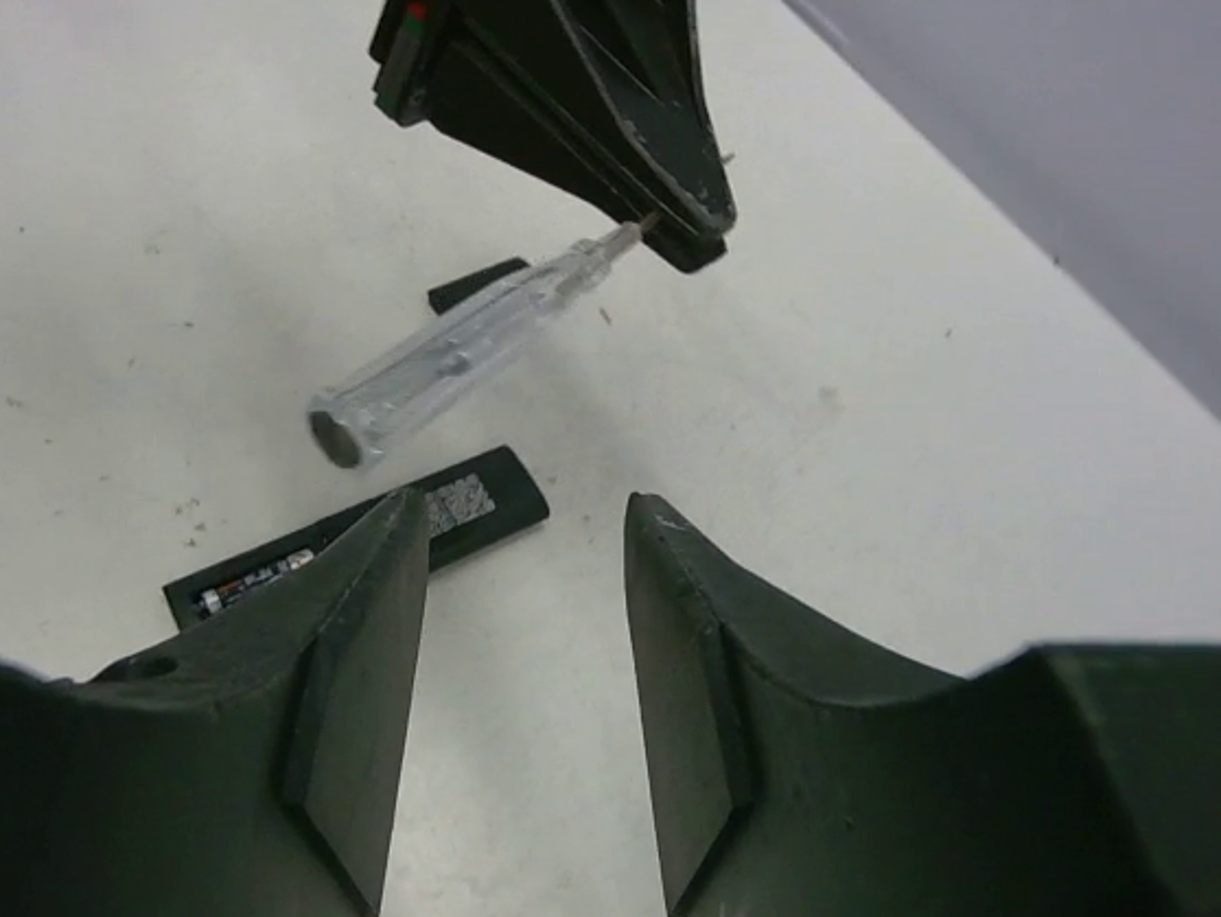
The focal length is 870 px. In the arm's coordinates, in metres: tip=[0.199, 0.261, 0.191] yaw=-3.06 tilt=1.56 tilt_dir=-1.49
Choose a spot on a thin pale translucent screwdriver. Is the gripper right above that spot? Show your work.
Thin pale translucent screwdriver: at (397, 395)
Going straight down, the gripper lands at: (400, 811)
Offset right in the image ≈ -0.024 m
Offset up in the image ≈ -0.001 m
Image right, in the arm's axes = (cos(yaw), sin(yaw)) = (cos(-3.06), sin(-3.06)) = (-0.997, -0.082)
Image up, in the arm's axes = (-sin(yaw), cos(yaw)) = (0.082, -0.997)
Move = offset right · image right + offset up · image up = -0.024 · (-0.997, -0.082) + (-0.001) · (0.082, -0.997) = (0.024, 0.003) m
Target = tip + move = (0.199, 0.261) + (0.024, 0.003) = (0.223, 0.264) m
Distance to move = √(0.024² + 0.003²) = 0.024 m
Lined up (within 0.02 m)? 0.024 ≥ 0.02, so no
